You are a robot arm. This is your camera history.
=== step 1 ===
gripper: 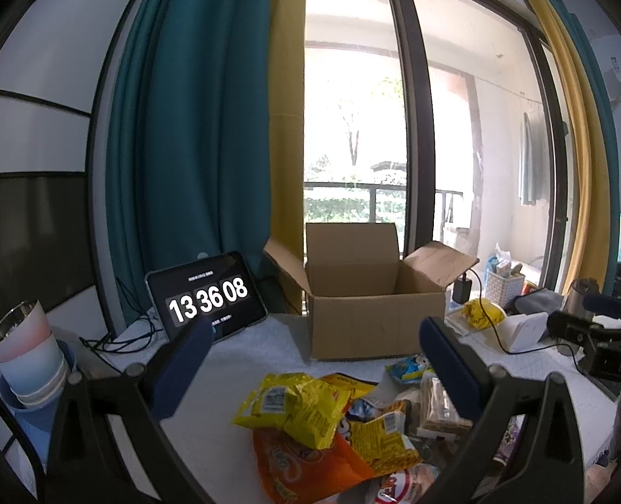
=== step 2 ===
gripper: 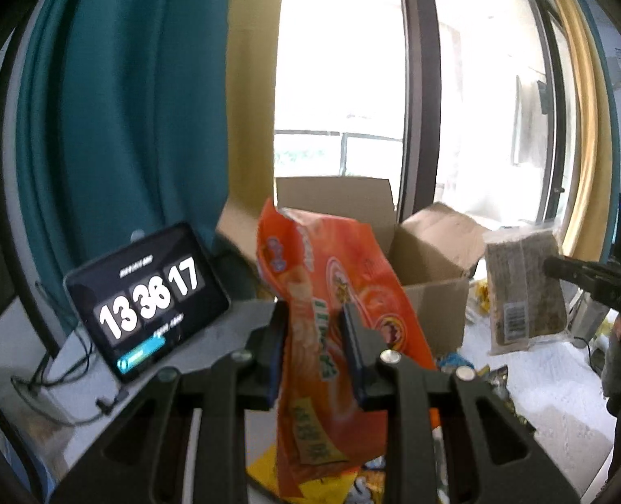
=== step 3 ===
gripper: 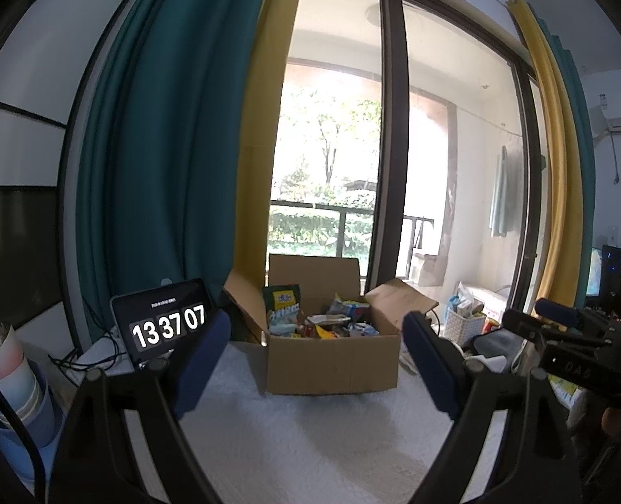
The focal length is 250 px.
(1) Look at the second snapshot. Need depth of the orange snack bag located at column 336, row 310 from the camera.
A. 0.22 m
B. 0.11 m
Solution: B
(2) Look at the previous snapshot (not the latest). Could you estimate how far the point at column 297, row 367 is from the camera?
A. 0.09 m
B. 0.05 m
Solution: A
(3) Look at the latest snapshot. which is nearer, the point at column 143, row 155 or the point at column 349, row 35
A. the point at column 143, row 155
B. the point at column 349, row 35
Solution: A
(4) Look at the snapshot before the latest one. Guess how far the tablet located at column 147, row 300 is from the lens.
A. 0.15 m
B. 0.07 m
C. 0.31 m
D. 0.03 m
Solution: C
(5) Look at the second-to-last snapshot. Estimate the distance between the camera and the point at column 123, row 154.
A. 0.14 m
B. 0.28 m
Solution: B
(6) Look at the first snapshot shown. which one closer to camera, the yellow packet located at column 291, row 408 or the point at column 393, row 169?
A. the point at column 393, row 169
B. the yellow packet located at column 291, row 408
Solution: B
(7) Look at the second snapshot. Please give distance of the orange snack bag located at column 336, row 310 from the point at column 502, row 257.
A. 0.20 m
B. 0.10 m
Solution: A
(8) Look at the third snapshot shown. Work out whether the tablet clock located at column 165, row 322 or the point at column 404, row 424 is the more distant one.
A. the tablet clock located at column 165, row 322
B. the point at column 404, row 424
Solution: A
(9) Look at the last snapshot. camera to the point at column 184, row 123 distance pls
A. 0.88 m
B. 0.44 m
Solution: B
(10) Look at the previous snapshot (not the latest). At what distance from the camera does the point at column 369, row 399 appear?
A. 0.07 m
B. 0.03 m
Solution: A
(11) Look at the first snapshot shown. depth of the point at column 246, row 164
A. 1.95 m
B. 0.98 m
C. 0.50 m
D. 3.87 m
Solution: C
